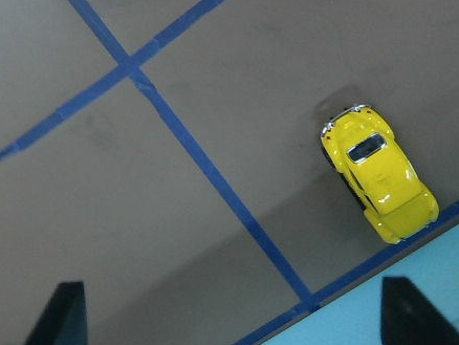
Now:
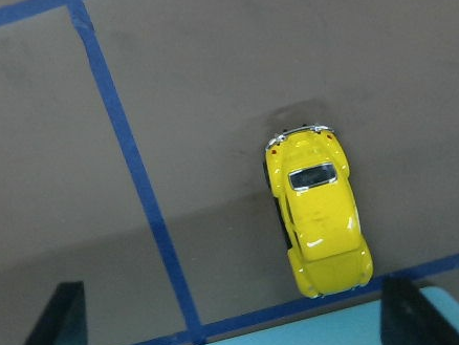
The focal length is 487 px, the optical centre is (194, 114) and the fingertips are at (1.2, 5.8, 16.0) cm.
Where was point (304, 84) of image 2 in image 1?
[334, 76]
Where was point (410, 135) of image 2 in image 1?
[433, 89]
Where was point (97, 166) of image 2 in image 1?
[189, 193]
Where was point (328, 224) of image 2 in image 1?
[391, 181]
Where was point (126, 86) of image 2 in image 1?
[193, 123]
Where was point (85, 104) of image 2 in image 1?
[165, 147]
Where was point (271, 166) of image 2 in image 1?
[330, 149]
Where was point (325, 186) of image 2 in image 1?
[379, 152]
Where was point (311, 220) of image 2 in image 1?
[376, 182]
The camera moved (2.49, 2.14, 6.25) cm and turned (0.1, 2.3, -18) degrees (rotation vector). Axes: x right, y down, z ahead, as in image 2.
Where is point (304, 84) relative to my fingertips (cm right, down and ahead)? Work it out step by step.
Same point in image 1: (334, 76)
Lens distortion: small
Without the rotation = (334, 76) rotated by (-0.1, -2.3, 18) degrees = (318, 119)
Parallax in y = 119 - 84 = 35 px
Pixels from centre = 119 - 114 = 5 px
Depth = (focal length * move down - pixels from centre * move ahead) / parallax = (487 * 2.14 - 5 * 6.25) / 35 = (1042.18 - 31.25) / 35 = 1010.93 / 35 = 28.9 cm
Right of the camera = (x - centre x) * depth / focal length = (304 - 194) * 28.9 / 487 = 6.5 cm
Down from the camera = (y - centre y) * depth / focal length = (84 - 114) * 28.9 / 487 = -1.8 cm
From the fingertips = (right, down, depth) - fingertips = (6.5, -1.8, 28.9) - (1.2, 5.8, 16.0) = (5.3, -7.6, 12.9) cm
Between the fingers? no
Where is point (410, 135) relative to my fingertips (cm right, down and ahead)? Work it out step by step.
Same point in image 1: (433, 89)
Lens distortion: small
Without the rotation = (433, 89) rotated by (-0.1, -2.3, 18) degrees = (405, 161)
Parallax in y = 161 - 135 = 26 px
Pixels from centre = 161 - 114 = 47 px
Depth = (focal length * move down - pixels from centre * move ahead) / parallax = (487 * 2.14 - 47 * 6.25) / 26 = (1042.18 - 293.75) / 26 = 748.43 / 26 = 28.8 cm
Right of the camera = (x - centre x) * depth / focal length = (410 - 194) * 28.8 / 487 = 12.8 cm
Down from the camera = (y - centre y) * depth / focal length = (135 - 114) * 28.8 / 487 = 1.2 cm
From the fingertips = (right, down, depth) - fingertips = (12.8, 1.2, 28.8) - (1.2, 5.8, 16.0) = (11.6, -4.6, 12.8) cm
Between the fingers? no
